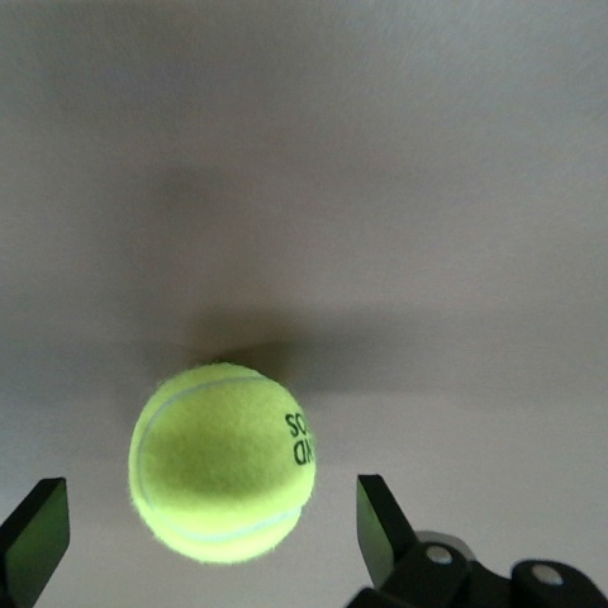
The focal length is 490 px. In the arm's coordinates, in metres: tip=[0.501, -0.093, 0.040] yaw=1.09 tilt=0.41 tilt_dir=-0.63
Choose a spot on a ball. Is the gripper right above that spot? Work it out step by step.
Ball: at (223, 462)
Going straight down, the gripper lands at: (212, 484)
Offset right in the image ≈ 0.005 m
Offset up in the image ≈ 0.017 m
Image right, in the arm's axes = (cos(yaw), sin(yaw)) = (cos(1.09), sin(1.09)) = (0.462, 0.887)
Image up, in the arm's axes = (-sin(yaw), cos(yaw)) = (-0.887, 0.462)
Move = offset right × image right + offset up × image up = 0.005 × (0.462, 0.887) + 0.017 × (-0.887, 0.462) = (-0.013, 0.012) m
New position = tip + move = (0.501, -0.093) + (-0.013, 0.012) = (0.488, -0.081) m
Length of the move = √((-0.013)² + 0.012²) = 0.018 m
Lined up (within 0.02 m)? 0.018 < 0.02, so yes
